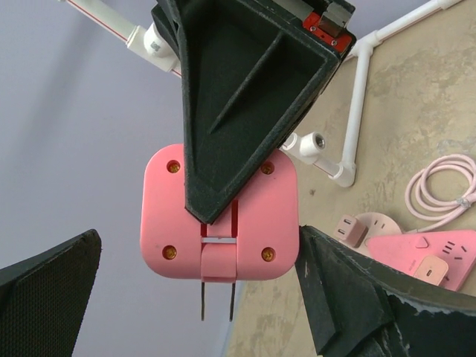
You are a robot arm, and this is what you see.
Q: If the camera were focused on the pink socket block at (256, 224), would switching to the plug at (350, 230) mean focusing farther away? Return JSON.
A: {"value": "yes"}
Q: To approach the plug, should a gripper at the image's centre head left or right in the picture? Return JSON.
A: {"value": "right"}
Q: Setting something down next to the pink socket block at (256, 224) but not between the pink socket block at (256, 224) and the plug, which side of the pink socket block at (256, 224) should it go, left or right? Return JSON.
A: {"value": "left"}
